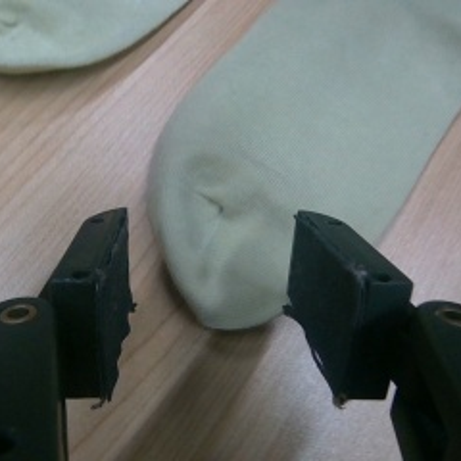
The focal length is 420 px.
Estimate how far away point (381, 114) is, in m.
0.143
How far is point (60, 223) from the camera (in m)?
0.126
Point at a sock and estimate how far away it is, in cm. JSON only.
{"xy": [306, 129], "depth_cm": 13.6}
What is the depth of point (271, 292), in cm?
11.0
